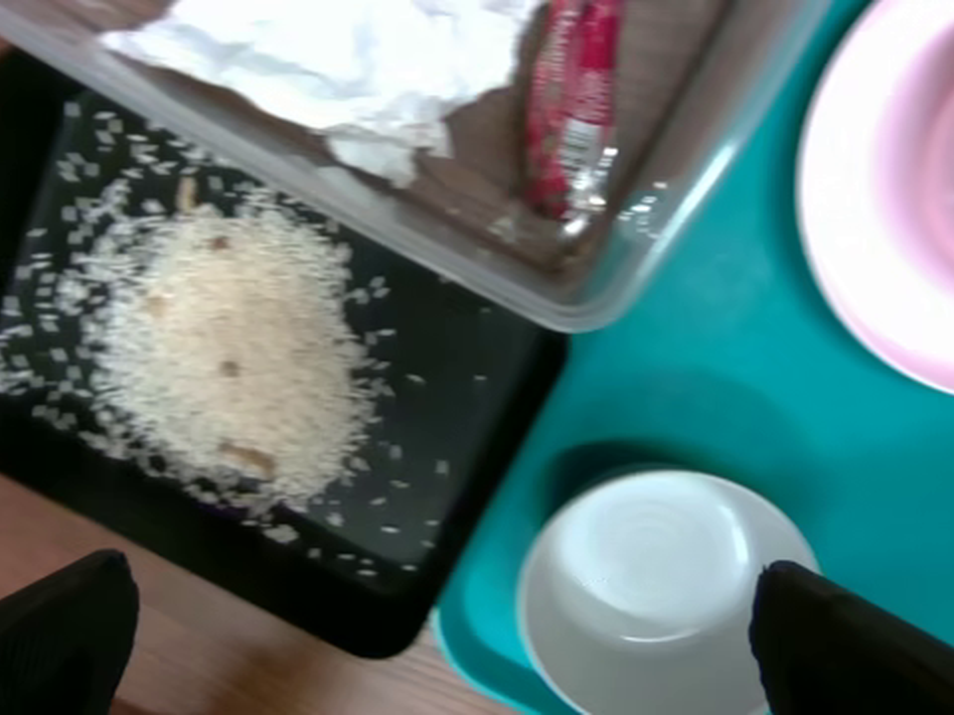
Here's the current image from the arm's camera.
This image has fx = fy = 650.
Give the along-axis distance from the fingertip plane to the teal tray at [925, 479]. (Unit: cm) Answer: ~16.8 cm
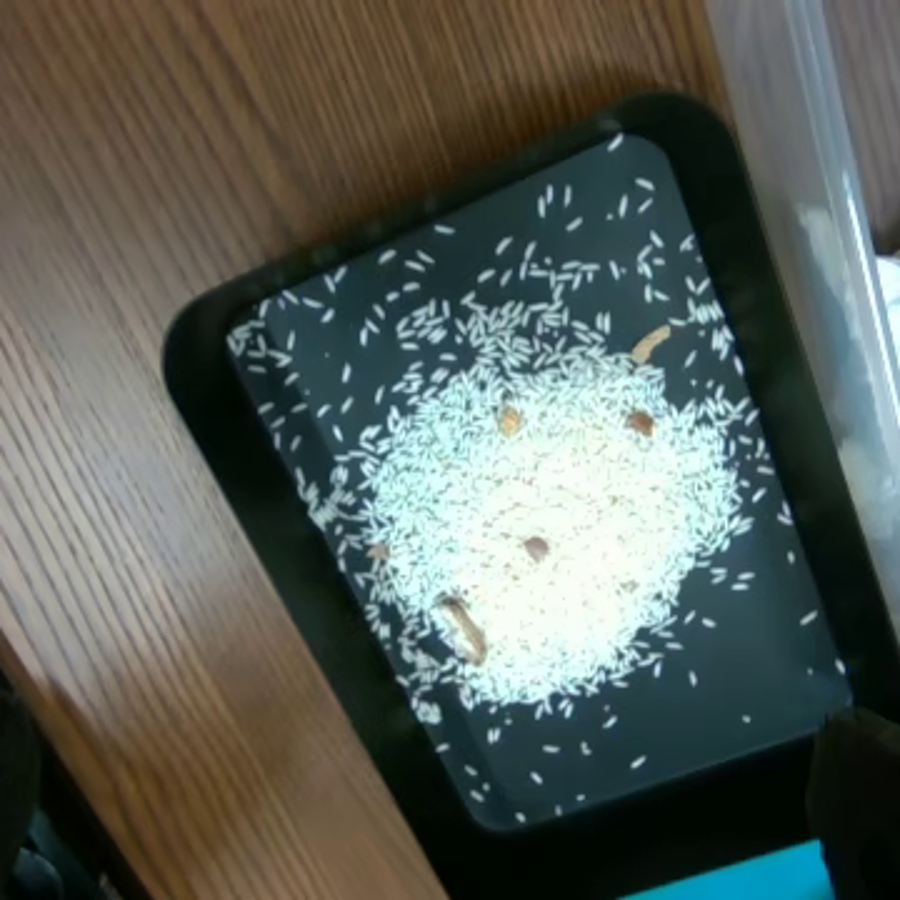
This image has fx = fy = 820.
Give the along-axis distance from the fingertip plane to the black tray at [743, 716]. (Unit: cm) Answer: ~18.0 cm
